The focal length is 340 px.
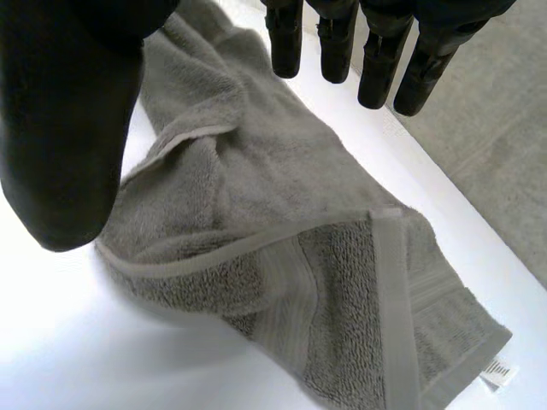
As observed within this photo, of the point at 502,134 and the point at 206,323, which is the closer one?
the point at 206,323

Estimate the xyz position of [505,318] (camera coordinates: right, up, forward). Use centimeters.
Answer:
(29.9, -14.8, 42.4)

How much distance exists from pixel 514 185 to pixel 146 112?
637 millimetres

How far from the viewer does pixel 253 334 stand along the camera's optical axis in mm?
223

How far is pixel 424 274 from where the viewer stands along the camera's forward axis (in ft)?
1.25

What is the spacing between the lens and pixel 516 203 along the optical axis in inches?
23.95

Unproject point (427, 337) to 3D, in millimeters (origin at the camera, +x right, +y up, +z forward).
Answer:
(142, -123, 302)

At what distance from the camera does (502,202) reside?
62.7cm

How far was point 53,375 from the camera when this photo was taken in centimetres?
17.1

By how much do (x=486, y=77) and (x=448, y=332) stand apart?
1.835 ft

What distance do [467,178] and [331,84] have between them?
338 millimetres

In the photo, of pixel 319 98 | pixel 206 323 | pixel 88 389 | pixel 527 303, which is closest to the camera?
pixel 88 389

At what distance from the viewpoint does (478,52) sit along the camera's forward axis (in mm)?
669

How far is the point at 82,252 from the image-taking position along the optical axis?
0.22 meters

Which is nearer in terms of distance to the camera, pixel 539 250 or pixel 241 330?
pixel 241 330

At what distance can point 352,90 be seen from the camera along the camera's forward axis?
770mm

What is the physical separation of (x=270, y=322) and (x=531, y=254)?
58.9 centimetres

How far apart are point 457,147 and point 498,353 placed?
1.507ft

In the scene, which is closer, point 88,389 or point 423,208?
point 88,389

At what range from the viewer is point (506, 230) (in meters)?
0.62

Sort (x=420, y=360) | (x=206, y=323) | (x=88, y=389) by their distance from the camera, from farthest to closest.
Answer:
1. (x=420, y=360)
2. (x=206, y=323)
3. (x=88, y=389)

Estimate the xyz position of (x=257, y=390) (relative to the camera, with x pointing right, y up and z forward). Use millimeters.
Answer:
(-8, -114, 202)

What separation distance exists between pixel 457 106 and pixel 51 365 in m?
0.78
